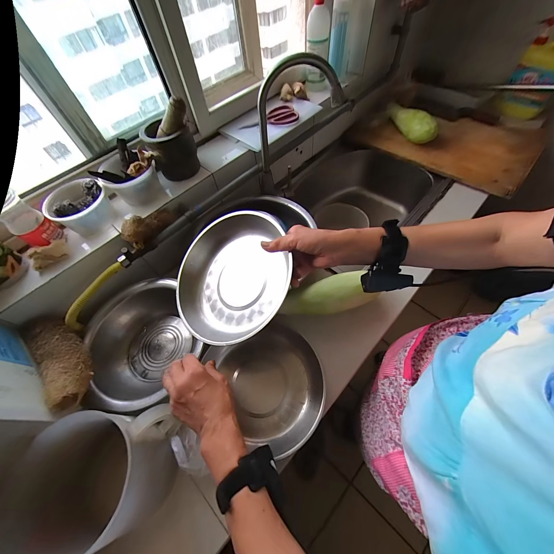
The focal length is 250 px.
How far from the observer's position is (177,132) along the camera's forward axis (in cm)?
52.6

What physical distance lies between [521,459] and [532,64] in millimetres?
1170

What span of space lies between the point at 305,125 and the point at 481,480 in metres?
0.765

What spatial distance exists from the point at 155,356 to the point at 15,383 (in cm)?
22.1

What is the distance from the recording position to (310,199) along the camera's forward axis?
1.003m

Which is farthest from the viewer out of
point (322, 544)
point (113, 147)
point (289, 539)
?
point (322, 544)

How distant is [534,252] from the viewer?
27.1 centimetres

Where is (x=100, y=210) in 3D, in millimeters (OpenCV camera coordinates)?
(-357, -134, 500)

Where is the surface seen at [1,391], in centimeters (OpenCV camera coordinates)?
(-37.6, 15.6, 33.6)

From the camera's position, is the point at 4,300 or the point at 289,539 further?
the point at 4,300

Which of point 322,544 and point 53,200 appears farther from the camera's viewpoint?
point 322,544

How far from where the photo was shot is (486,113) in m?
0.867

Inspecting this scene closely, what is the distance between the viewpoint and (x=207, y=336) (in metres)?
0.429

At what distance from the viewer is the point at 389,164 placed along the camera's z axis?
0.956 m

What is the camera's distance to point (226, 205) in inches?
25.79

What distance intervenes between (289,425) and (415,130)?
91.2 centimetres

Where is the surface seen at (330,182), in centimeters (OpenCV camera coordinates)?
(21.4, -37.5, 98.0)

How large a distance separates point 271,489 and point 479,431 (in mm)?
244

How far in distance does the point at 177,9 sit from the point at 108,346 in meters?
0.654

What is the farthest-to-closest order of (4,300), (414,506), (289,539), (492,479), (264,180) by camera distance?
(264,180)
(4,300)
(414,506)
(289,539)
(492,479)

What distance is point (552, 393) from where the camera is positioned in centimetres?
15.4

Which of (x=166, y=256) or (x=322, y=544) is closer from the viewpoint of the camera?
(x=166, y=256)

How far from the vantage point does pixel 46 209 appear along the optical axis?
1.571 feet
